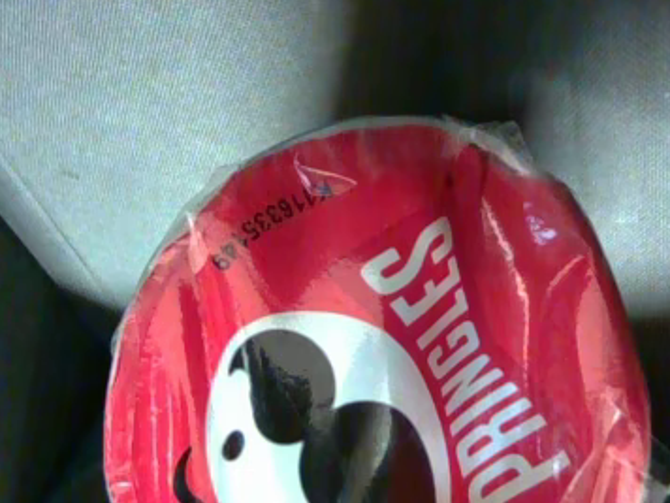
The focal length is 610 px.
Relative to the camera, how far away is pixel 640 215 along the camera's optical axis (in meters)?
0.131

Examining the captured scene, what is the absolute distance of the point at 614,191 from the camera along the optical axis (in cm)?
13.0

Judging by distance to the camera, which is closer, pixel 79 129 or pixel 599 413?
pixel 599 413

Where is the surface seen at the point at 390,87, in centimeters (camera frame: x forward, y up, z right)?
(13.1, 3.5, 1.2)

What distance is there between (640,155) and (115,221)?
5.66 inches

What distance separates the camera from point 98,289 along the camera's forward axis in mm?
210

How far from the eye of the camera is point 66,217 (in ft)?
0.627

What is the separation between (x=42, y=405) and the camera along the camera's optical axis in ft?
0.680

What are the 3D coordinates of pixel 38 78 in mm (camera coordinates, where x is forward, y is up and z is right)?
(159, 45, -76)

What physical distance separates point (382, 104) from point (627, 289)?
7.4 centimetres

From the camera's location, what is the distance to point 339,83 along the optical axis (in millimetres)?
134

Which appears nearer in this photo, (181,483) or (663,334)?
(181,483)

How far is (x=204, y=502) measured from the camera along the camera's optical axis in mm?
66

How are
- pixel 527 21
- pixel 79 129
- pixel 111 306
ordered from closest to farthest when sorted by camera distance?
pixel 527 21, pixel 79 129, pixel 111 306

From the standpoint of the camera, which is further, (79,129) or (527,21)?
(79,129)

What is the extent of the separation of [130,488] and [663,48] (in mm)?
112

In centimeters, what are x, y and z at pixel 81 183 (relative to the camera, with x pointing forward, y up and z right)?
(17.9, 2.0, -7.3)

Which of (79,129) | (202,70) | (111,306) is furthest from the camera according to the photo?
(111,306)

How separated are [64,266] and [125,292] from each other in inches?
0.86

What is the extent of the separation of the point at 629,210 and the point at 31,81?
0.150 m

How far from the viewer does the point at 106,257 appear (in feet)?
0.648

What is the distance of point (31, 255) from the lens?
8.20 inches

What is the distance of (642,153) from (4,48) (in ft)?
0.505
